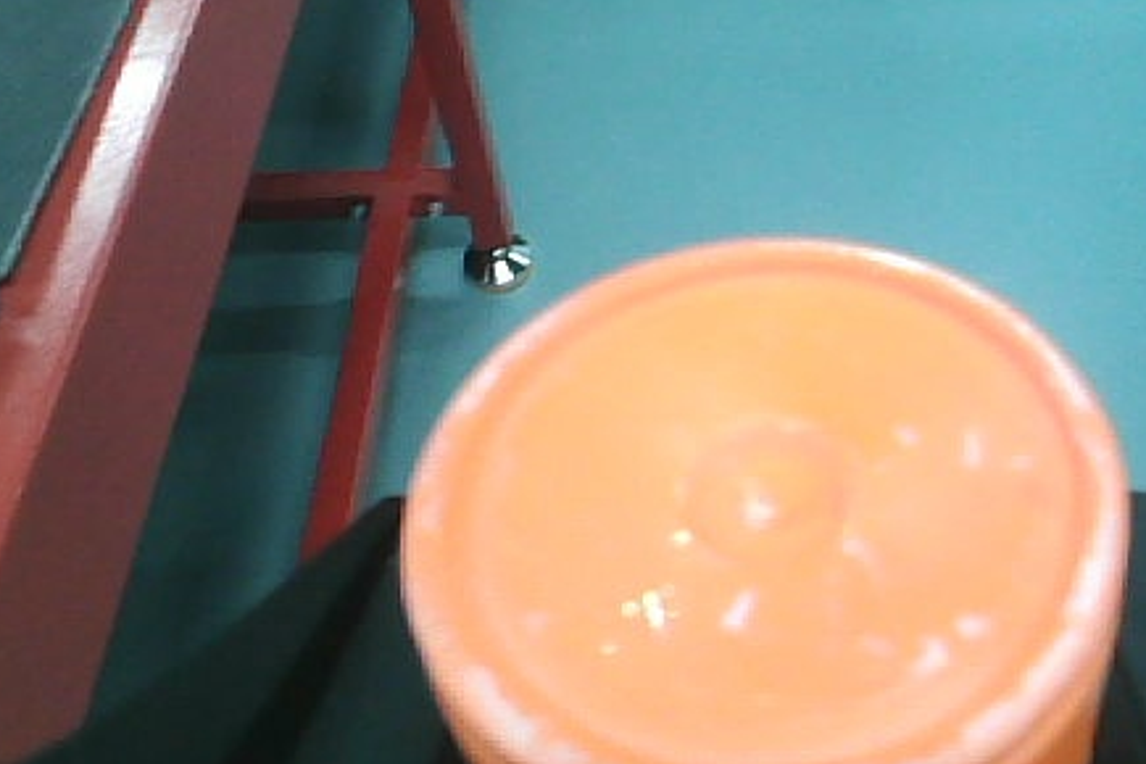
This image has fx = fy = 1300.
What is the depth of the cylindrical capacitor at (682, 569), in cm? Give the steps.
Actual span ~ 5.3 cm
Endpoints: (401, 569), (1126, 569)
Apparent span = 1126 - 401 = 725 px
Depth = focal length * actual span / apparent span = 1300 * 5.3 / 725 = 9.5 cm
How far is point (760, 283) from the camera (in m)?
0.111
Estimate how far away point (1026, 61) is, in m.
1.701
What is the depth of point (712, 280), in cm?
11.2
